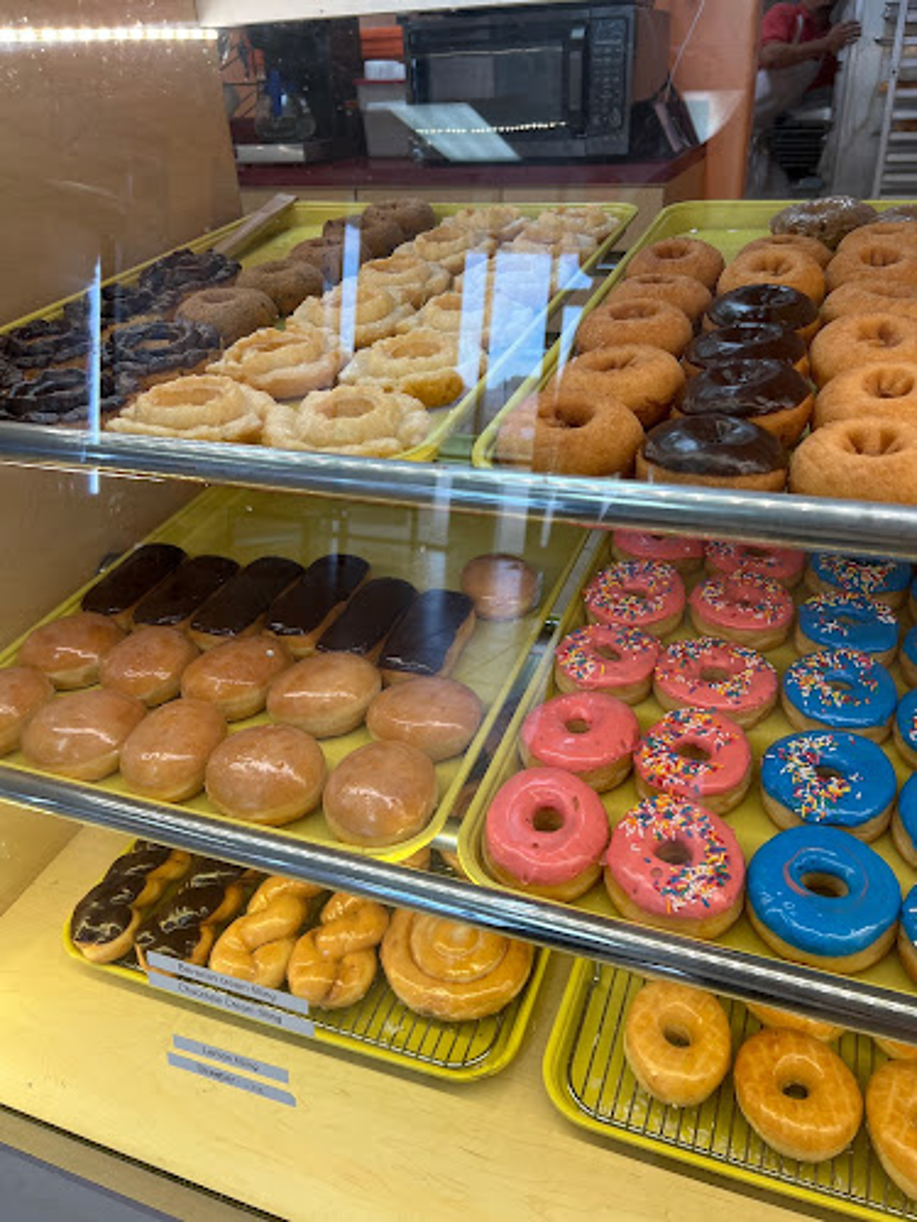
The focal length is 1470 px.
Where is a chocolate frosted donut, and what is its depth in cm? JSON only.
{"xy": [712, 453], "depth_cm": 81.3}
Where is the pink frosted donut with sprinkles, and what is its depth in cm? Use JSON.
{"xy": [676, 868], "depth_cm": 82.7}
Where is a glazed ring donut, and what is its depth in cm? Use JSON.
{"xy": [622, 380], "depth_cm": 93.1}
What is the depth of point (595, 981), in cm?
99.0
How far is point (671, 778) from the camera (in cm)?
88.5
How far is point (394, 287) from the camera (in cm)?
106.8
